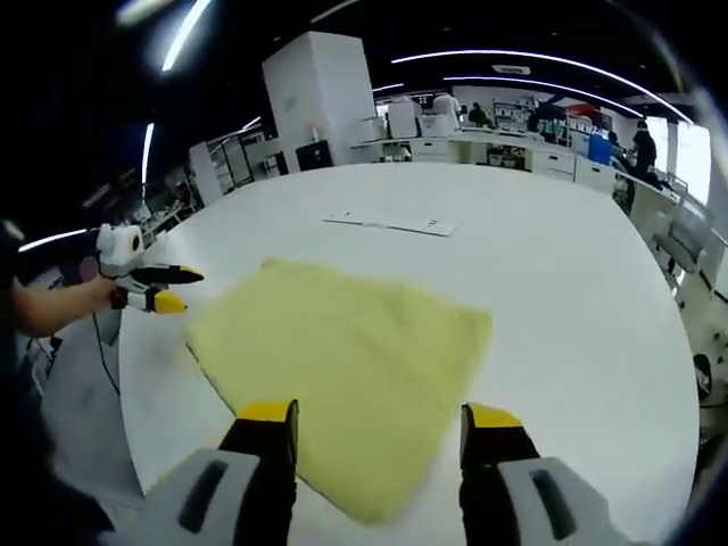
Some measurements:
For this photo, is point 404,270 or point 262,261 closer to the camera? point 404,270
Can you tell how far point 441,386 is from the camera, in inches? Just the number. 7.0
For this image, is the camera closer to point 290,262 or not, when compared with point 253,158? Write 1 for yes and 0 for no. 1
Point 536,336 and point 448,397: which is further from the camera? point 536,336
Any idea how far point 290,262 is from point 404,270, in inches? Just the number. 7.7
